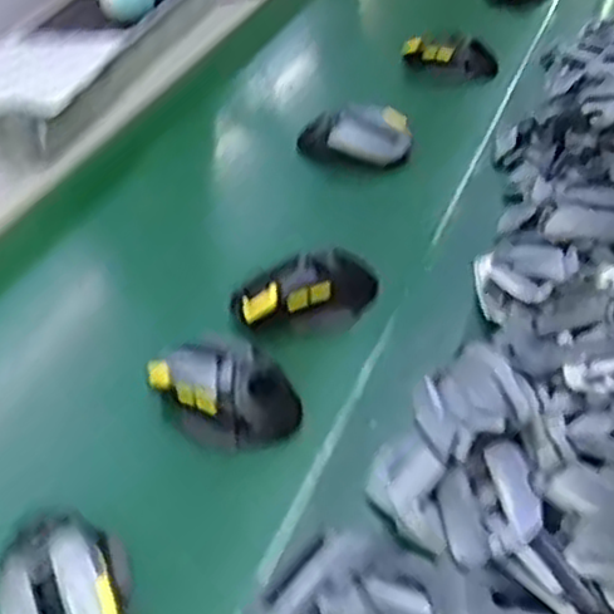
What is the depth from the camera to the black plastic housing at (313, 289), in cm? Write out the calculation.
Edges: (230, 300), (378, 278)
Real size across the line of sight ≈ 12.0 cm
Size in the image = √((378 - 230)² + (300 - 278)²) = 150 px
Focal length ≈ 930 px
Distance from the camera = focal length · real size / size in the image = 930 · 12.0 / 150 = 74.4 cm
